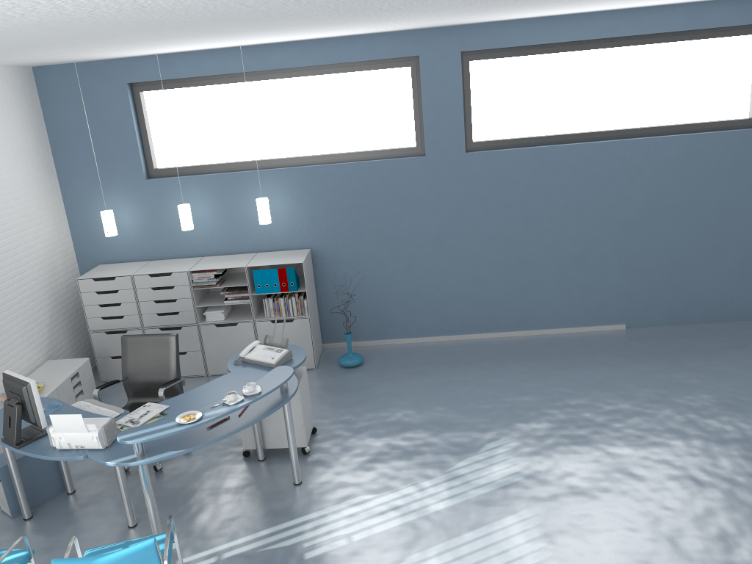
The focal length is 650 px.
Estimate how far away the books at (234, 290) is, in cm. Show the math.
Edges: (220, 292), (248, 290)
Real span ≈ 28.6 cm
Span in the image = √((248 − 220)² + (292 − 290)²) = 28 px
Depth = focal length × real span / span in the image = 650 × 28.6 / 28 = 663.9 cm
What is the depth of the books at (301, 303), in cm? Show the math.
Edges: (300, 293), (301, 315)
Real span ≈ 22.6 cm
Span in the image = √((301 − 300)² + (315 − 293)²) = 22 px
Depth = focal length × real span / span in the image = 650 × 22.6 / 22 = 667.7 cm
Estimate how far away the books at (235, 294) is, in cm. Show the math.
Edges: (221, 294), (249, 294)
Real span ≈ 27.8 cm
Span in the image = 249 − 221 = 28 px
Depth = focal length × real span / span in the image = 650 × 27.8 / 28 = 645.4 cm
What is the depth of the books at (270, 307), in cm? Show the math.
Edges: (271, 294), (273, 316)
Real span ≈ 23.4 cm
Span in the image = √((273 − 271)² + (316 − 294)²) = 22 px
Depth = focal length × real span / span in the image = 650 × 23.4 / 22 = 691.4 cm
